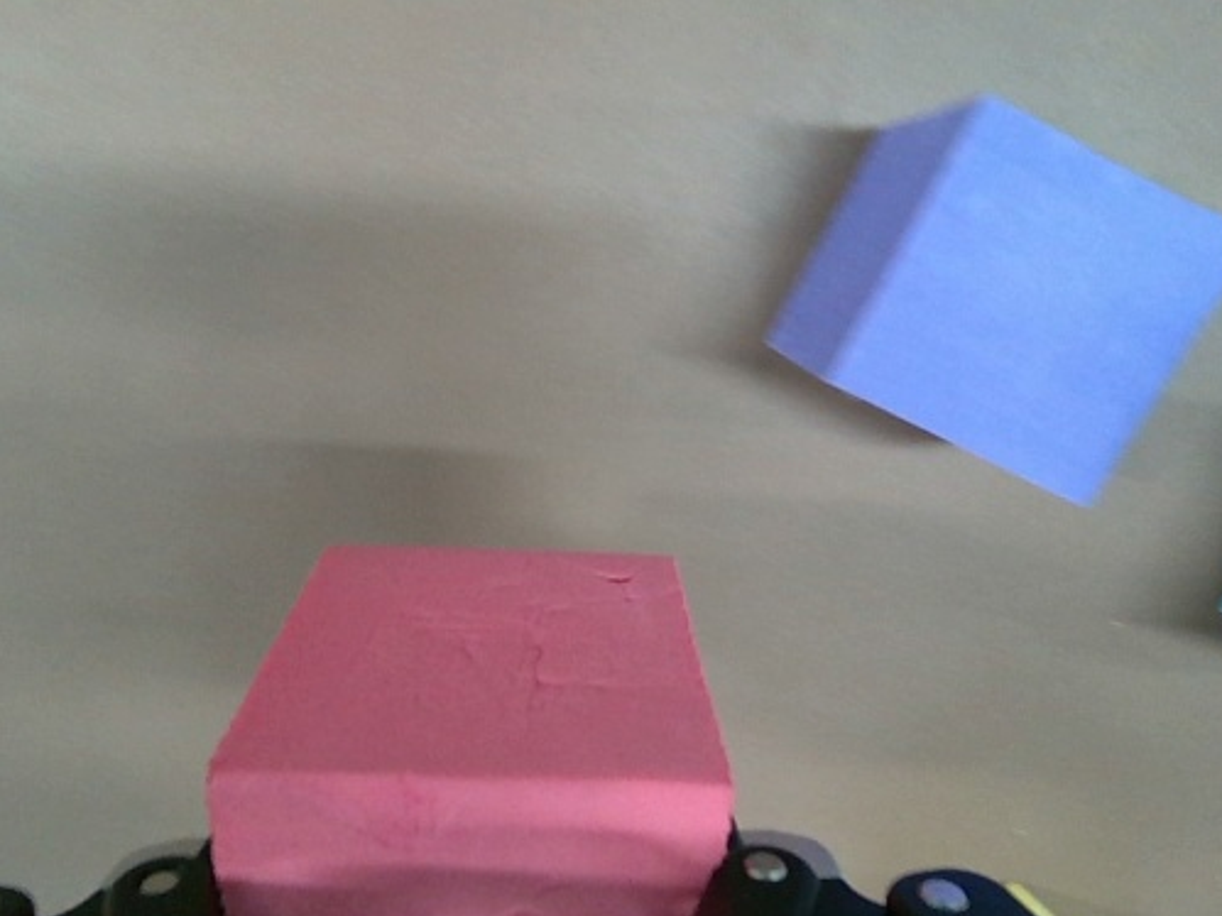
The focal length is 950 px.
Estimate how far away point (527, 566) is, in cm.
15.2
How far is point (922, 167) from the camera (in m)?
0.19
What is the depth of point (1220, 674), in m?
0.26
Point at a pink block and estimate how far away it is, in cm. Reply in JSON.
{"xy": [471, 797], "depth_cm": 10.4}
